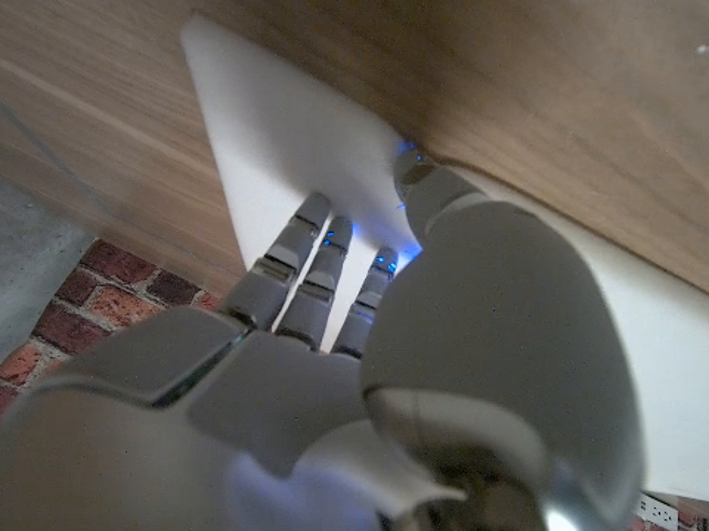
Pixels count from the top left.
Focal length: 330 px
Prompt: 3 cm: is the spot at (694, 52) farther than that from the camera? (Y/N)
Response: Y

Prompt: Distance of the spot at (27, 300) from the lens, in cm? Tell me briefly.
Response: The z-distance from the camera to the spot at (27, 300) is 68.6 cm.

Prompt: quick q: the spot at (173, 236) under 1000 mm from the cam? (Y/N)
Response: Y

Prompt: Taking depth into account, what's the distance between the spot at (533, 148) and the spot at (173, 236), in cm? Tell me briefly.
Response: The estimated distance from the spot at (173, 236) to the spot at (533, 148) is 41.4 cm.

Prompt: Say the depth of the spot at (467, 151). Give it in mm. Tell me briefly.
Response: The distance between the lens and the spot at (467, 151) is 111 mm.

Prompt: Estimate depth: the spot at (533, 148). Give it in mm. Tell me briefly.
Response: The spot at (533, 148) has a depth from the camera of 99 mm.

